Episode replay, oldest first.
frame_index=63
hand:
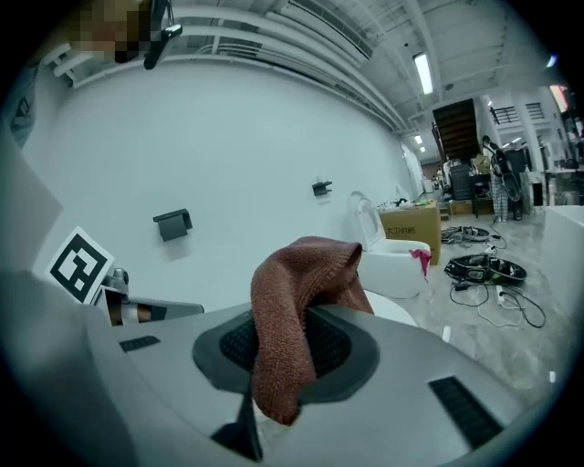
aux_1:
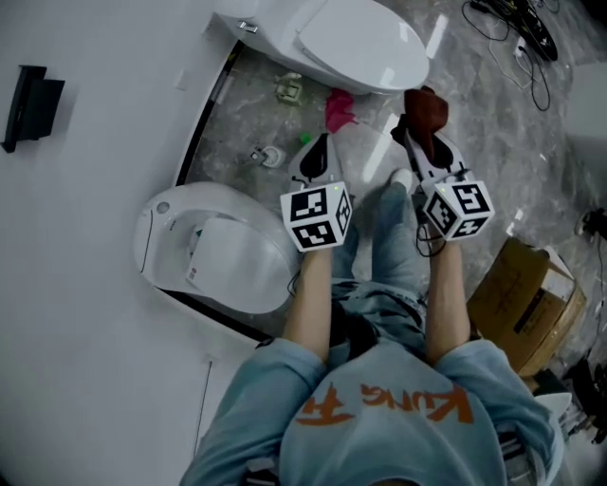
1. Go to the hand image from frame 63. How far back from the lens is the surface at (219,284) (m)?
0.757 meters
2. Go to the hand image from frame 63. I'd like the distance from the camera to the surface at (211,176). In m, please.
0.752 meters
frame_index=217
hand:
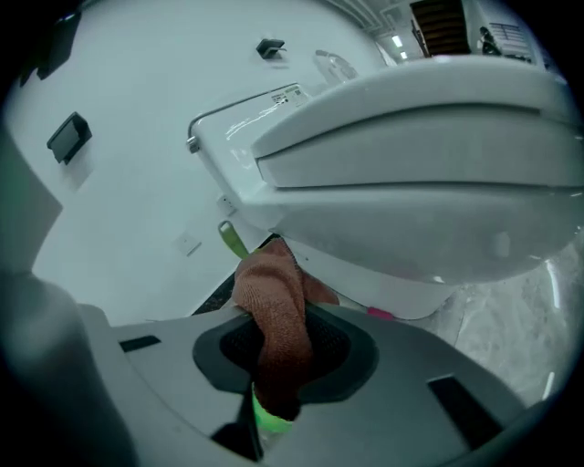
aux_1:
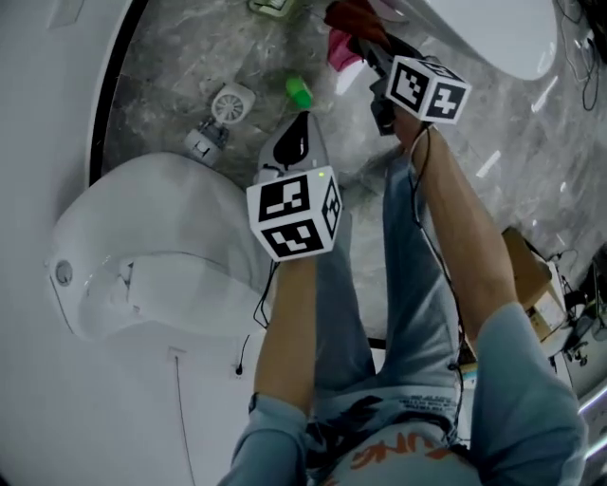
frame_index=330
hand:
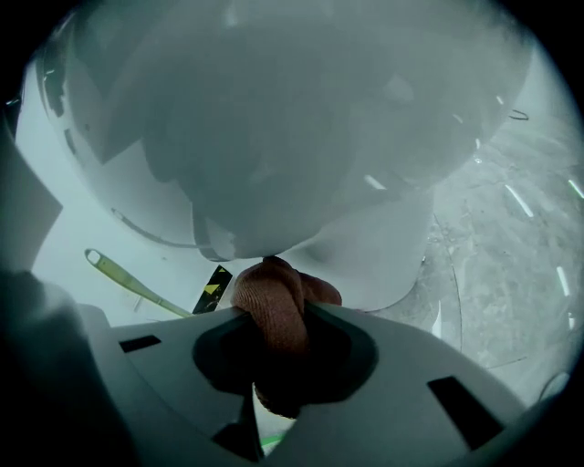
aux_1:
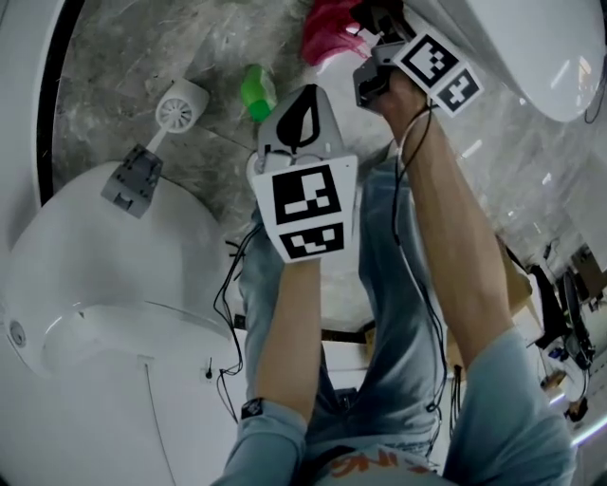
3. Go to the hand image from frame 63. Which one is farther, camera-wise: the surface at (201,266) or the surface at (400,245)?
The surface at (400,245)
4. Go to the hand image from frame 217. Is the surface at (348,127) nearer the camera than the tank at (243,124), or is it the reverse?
The surface at (348,127)
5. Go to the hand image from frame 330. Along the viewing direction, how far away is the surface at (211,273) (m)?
0.583 meters
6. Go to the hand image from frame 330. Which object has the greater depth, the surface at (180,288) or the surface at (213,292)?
The surface at (213,292)
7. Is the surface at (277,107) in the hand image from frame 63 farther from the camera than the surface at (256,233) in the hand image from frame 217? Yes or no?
Yes
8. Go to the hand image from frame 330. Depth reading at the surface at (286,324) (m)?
0.076 meters
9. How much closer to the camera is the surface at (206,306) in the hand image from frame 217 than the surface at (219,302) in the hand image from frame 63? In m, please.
0.173 meters
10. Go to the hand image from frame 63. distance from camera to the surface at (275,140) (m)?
0.997 meters
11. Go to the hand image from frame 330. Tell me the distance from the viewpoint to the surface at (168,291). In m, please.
0.430 meters
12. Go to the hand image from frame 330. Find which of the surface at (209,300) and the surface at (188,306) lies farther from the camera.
The surface at (209,300)
